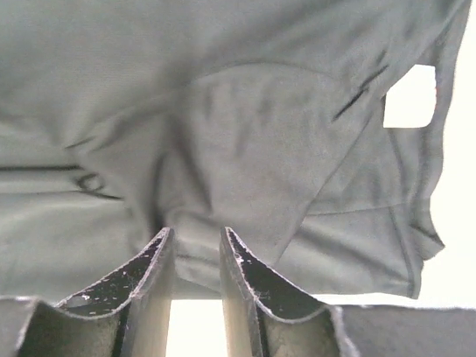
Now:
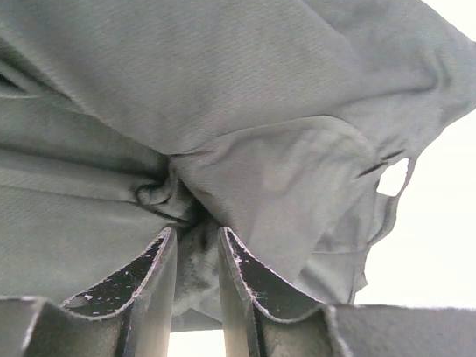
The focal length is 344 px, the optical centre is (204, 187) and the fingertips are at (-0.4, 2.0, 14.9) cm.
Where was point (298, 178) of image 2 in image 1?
[247, 136]
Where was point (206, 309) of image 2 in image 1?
[198, 278]
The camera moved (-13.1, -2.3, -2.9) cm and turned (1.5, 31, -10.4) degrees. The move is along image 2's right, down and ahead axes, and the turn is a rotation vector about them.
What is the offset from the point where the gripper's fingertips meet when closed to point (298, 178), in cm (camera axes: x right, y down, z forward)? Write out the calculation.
In image 1: (247, 136)
Lens distortion: small
Corrected for the turn = (247, 136) rotated by (-1.5, -31, 10.4) degrees = (62, 133)
Parallax in x = 62 - 298 = -236 px
Pixels from centre = 62 - 204 = -142 px
Depth = (focal length * move right - pixels from centre * move ahead) / parallax = (344 * (-13.1) - (-142) * (-2.9)) / (-236) = (-4506.4 - 411.8) / (-236) = -4918.2 / (-236) = 20.8 cm
Right of the camera = (x - centre x) * depth / focal length = (298 - 204) * 20.8 / 344 = 5.7 cm
Down from the camera = (y - centre y) * depth / focal length = (178 - 187) * 20.8 / 344 = -0.5 cm
Offset = (right, down, depth) - fingertips = (5.7, -0.5, 20.8) - (-0.4, 2.0, 14.9) = (6.1, -2.5, 5.9) cm
Between the fingers? no
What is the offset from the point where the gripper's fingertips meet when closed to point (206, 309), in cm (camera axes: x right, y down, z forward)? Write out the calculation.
In image 1: (198, 278)
Lens distortion: small
Corrected for the turn = (198, 278) rotated by (-1.5, -31, 10.4) degrees = (-34, 284)
Parallax in x = -34 - 206 = -240 px
Pixels from centre = -34 - 204 = -238 px
Depth = (focal length * move right - pixels from centre * move ahead) / parallax = (344 * (-13.1) - (-238) * (-2.9)) / (-240) = (-4506.4 - 690.2) / (-240) = -5196.6 / (-240) = 21.7 cm
Right of the camera = (x - centre x) * depth / focal length = (206 - 204) * 21.7 / 344 = 0.1 cm
Down from the camera = (y - centre y) * depth / focal length = (309 - 187) * 21.7 / 344 = 7.7 cm
Offset = (right, down, depth) - fingertips = (0.1, 7.7, 21.7) - (-0.4, 2.0, 14.9) = (0.5, 5.7, 6.8) cm
Between the fingers? no
